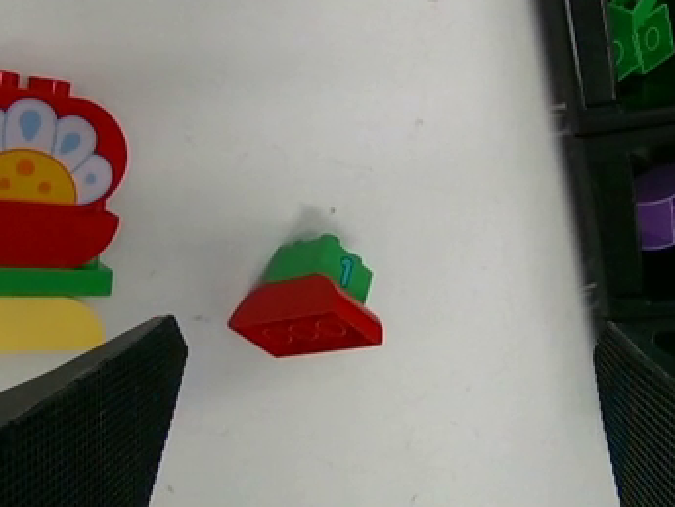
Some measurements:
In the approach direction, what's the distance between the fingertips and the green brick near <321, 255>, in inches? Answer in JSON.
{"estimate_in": 4.7}
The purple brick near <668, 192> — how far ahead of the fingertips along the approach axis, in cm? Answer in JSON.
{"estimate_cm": 23.4}
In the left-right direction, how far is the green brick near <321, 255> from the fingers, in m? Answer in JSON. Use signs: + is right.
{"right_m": -0.035}
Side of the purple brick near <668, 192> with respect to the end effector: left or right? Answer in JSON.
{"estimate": "right"}
